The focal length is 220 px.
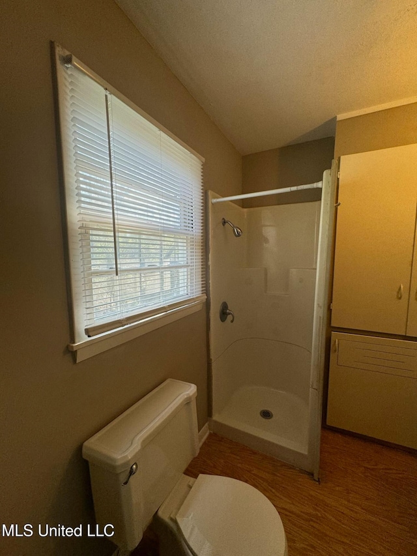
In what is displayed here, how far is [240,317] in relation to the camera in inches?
90.4

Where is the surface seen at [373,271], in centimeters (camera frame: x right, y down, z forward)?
(125, -5, 167)

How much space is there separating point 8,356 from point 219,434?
1.72 metres

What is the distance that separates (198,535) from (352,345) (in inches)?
61.7

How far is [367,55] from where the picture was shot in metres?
1.21

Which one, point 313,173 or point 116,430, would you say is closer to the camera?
point 116,430

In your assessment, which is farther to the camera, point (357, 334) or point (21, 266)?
point (357, 334)

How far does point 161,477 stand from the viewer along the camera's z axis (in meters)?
0.97

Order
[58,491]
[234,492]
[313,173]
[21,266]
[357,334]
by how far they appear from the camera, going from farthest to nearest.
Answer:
[313,173] > [357,334] > [234,492] > [58,491] > [21,266]

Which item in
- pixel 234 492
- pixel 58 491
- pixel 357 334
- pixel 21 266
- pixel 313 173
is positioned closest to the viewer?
pixel 21 266

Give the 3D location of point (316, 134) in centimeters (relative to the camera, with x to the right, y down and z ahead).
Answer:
(99, -131, 202)

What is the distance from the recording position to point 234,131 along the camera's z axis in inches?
76.0

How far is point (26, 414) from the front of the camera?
70 cm

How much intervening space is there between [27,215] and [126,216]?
396mm

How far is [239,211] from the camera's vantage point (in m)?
2.23

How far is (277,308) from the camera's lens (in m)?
2.26

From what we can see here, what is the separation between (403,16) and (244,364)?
257 centimetres

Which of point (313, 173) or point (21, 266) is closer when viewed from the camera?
point (21, 266)

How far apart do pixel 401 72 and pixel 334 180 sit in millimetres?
820

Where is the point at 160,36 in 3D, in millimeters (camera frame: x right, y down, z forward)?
(-236, -1192, 1086)

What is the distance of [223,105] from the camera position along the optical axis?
159cm

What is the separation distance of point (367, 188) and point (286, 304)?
1164 mm

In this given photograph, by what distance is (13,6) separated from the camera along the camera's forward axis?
0.63m
